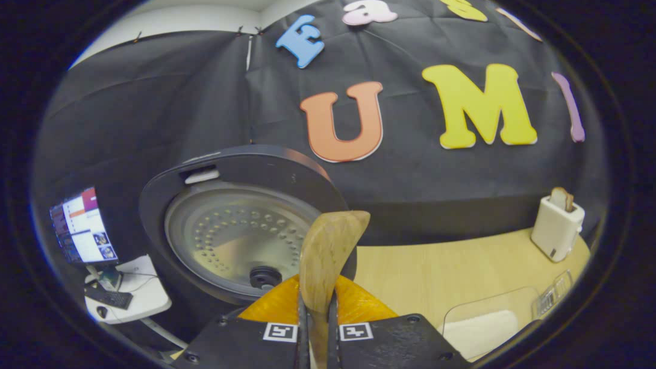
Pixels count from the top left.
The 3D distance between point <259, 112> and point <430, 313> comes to nine hundred ninety-one millimetres.
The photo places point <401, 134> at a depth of five hundred sixty-four millimetres.
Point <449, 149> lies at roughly four hundred ninety-four millimetres from the camera.
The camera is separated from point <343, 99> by six hundred thirty-seven millimetres.
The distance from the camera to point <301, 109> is seven hundred twenty-three millimetres.
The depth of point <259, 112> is seven hundred seventy-one millimetres.
